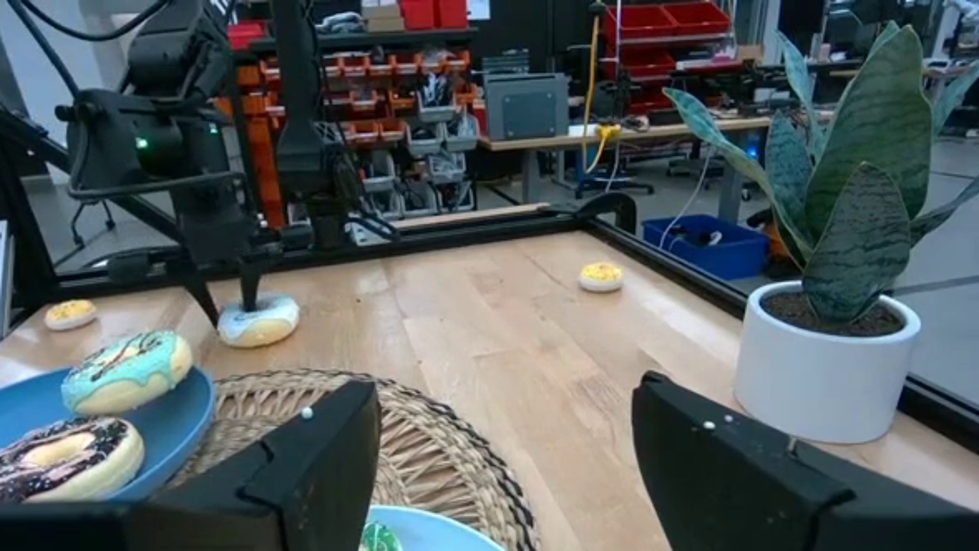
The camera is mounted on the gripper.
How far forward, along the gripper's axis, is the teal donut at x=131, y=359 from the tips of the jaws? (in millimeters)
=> 227 millimeters.
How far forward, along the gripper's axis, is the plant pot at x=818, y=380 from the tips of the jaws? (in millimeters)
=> 195 millimeters.
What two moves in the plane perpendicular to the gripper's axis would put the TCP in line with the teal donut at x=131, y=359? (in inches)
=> 9.0 inches left, 4.1 inches down.
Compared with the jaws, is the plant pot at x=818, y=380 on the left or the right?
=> Right.
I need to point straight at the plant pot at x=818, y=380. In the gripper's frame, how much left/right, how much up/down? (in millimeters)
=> 212 millimeters right, 104 millimeters down.
